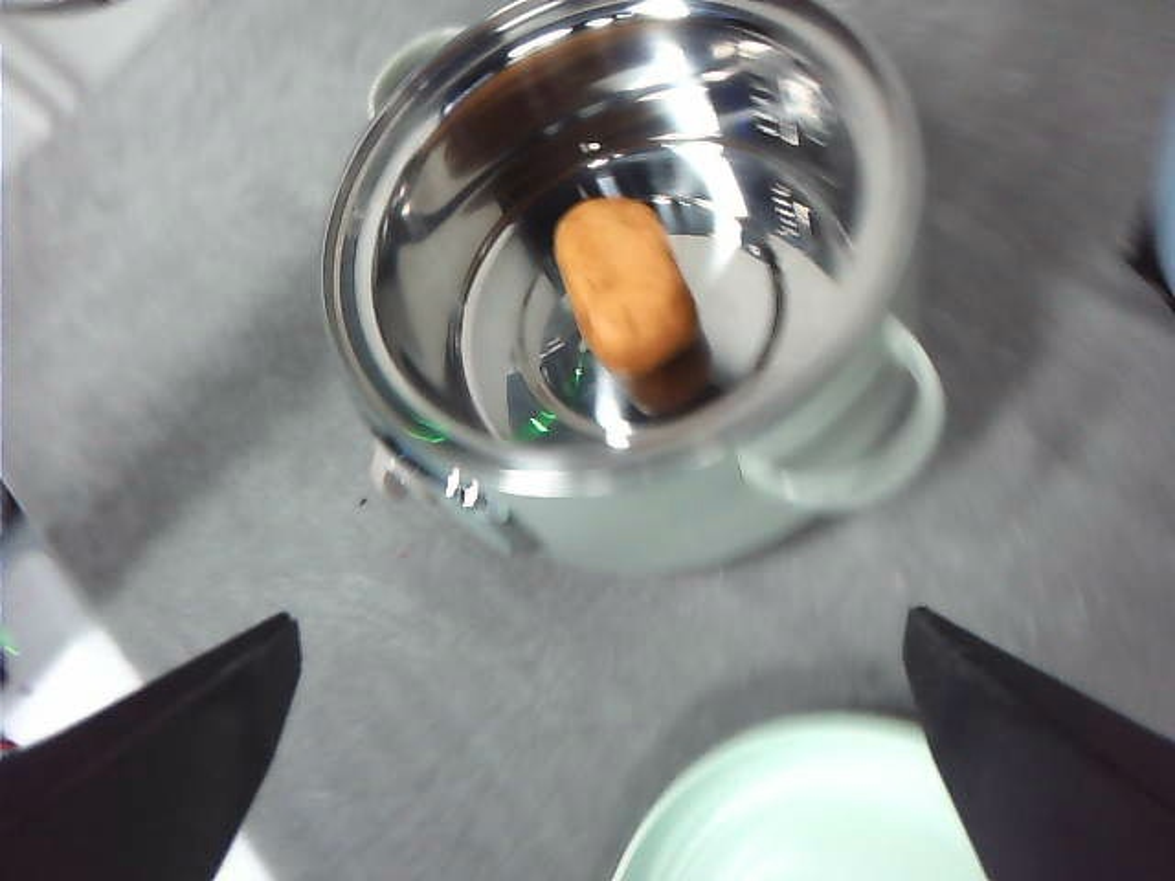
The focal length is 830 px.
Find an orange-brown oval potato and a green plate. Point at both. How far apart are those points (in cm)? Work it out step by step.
Orange-brown oval potato: pixel (634, 311), depth ≈ 34.4 cm
Green plate: pixel (821, 797), depth ≈ 33.4 cm
Difference across the image ≈ 21.0 cm
Depth difference = 34.4 − 33.4 = 1.0 cm
Straight-line distance = √(difference across the image² + depth difference²) = √(21.0² + 1.0²) = 21.0 cm
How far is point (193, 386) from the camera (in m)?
0.526
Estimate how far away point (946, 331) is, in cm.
40.2
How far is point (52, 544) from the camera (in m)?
0.510
